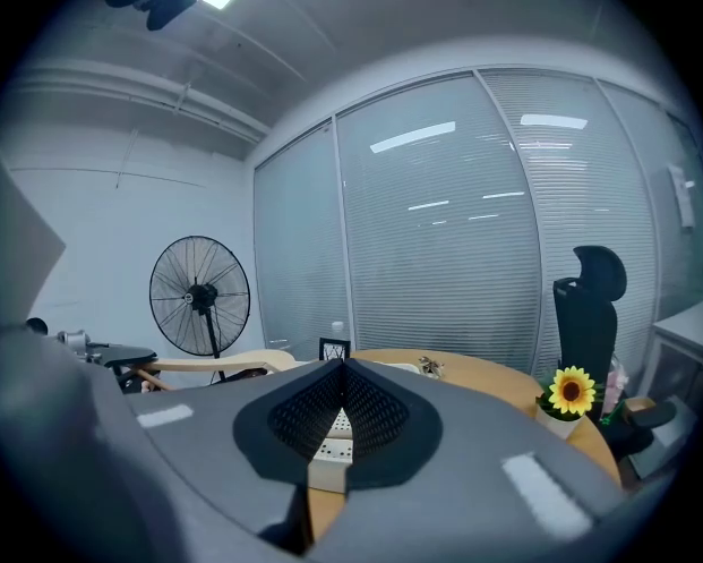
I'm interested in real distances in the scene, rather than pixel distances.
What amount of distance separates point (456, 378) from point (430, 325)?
42.6 centimetres

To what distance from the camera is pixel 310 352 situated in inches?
50.30

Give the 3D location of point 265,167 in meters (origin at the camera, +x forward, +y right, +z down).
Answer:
(1.387, -0.847, -1.130)

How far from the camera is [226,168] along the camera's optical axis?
1400 millimetres

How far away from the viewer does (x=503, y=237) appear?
653mm

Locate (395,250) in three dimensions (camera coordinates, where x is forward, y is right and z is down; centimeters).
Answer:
(91.4, 24.2, -16.7)

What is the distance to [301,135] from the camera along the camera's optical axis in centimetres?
113.0

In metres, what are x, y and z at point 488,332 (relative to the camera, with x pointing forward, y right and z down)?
(0.717, 0.687, 0.259)

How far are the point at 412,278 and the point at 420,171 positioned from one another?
22.98 inches

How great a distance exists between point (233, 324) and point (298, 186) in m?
1.10

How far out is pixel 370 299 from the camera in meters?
1.01

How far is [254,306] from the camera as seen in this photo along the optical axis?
1.56 metres

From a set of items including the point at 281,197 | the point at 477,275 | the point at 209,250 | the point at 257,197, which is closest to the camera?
the point at 477,275

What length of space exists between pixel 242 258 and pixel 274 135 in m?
1.31

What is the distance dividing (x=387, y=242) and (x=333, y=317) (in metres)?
0.60

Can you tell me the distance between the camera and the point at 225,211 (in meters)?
1.43

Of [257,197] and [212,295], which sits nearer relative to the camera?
[212,295]

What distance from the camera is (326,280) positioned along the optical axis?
1142 mm

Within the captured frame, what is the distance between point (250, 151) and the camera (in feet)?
4.88

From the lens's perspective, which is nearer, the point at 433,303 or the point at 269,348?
the point at 433,303

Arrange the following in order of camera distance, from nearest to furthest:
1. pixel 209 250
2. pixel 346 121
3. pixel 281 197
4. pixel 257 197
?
pixel 209 250, pixel 346 121, pixel 281 197, pixel 257 197

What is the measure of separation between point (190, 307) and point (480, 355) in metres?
1.68

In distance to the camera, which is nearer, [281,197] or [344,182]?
[344,182]
